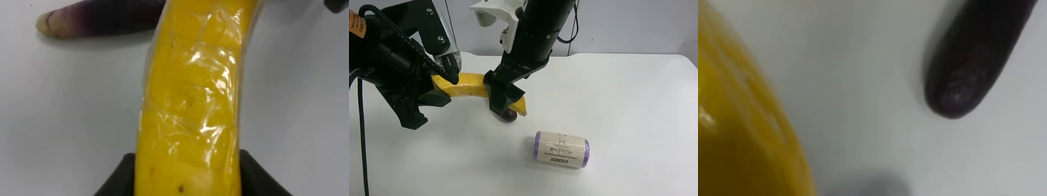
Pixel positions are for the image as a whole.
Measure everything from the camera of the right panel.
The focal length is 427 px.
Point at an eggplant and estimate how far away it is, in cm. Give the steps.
Location: (979, 44)
Edges: (955, 19), (1012, 49)
Span in the image = √((1012 - 955)² + (49 - 19)²) = 64 px
Real span ≈ 4.3 cm
Distance from the camera = focal length · real span / span in the image = 427 · 4.3 / 64 = 28.7 cm
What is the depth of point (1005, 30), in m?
0.275
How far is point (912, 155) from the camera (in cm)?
30.8
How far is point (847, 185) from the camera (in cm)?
31.1
